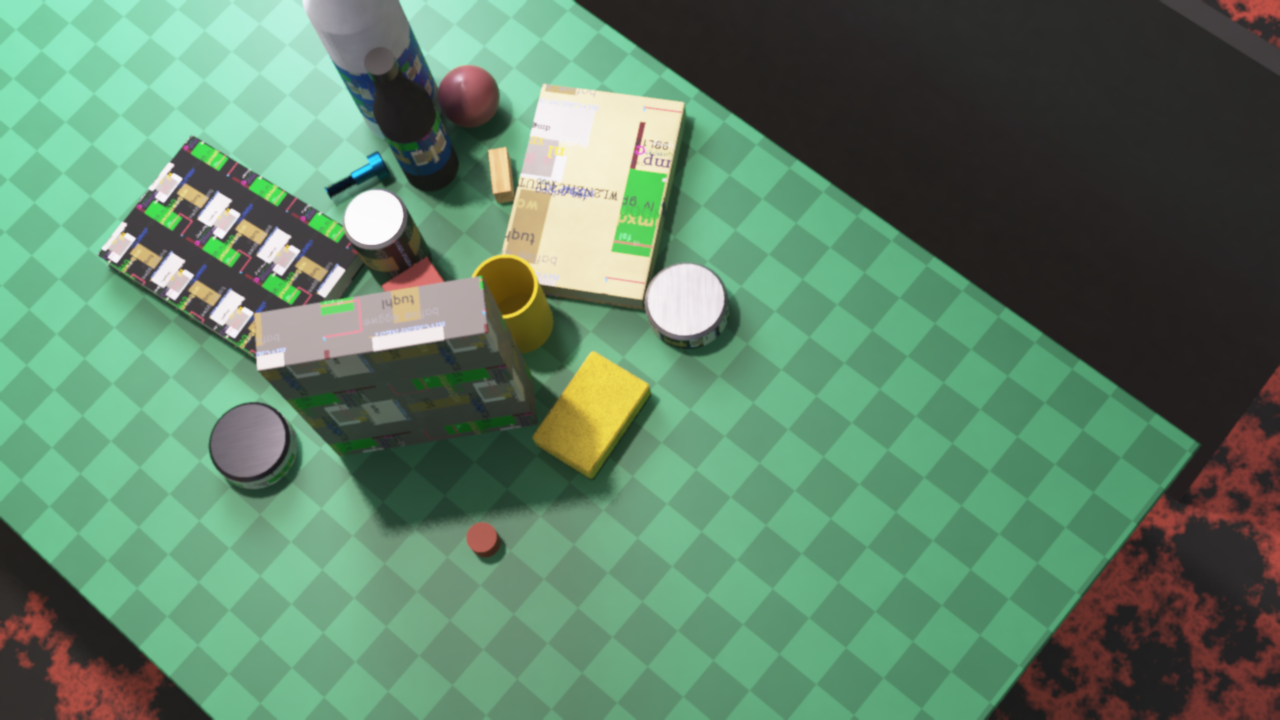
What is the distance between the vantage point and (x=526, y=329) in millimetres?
1733

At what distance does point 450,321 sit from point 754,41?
28.95 inches

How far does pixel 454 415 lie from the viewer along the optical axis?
169.9 cm

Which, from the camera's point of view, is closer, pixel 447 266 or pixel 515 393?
pixel 515 393

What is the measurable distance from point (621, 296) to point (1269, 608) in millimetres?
1055

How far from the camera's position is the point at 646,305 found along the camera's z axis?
1756mm

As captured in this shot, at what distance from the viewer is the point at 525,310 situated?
1.695 metres

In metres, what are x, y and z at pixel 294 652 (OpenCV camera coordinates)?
(-0.341, 0.289, 1.708)

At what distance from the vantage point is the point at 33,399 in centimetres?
182.9

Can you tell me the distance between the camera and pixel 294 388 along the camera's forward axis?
1.572 meters

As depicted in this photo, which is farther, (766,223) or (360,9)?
(766,223)

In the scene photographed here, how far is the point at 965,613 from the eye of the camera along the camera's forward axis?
1.652 meters

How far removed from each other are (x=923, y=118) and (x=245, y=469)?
829 millimetres

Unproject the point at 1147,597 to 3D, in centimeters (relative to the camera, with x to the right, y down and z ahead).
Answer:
(67.1, 31.4, 228.7)

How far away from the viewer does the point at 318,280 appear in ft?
5.929

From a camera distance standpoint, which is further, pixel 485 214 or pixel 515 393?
pixel 485 214

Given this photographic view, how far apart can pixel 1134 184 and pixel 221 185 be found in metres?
0.950

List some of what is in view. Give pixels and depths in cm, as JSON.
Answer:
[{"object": "mug", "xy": [514, 294], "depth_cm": 180.5}, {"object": "can", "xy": [687, 305], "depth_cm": 174.9}]
